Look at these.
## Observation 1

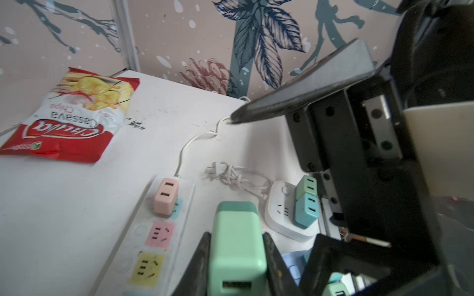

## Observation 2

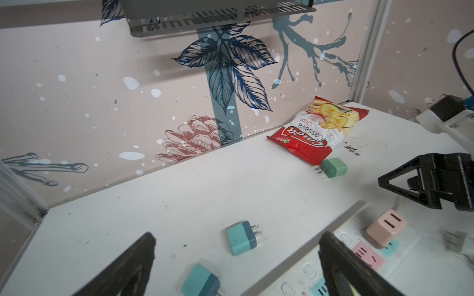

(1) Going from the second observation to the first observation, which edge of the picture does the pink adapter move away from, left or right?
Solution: right
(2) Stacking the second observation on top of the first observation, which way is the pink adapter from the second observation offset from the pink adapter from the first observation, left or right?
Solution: right
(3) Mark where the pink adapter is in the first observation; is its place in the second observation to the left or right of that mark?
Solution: right
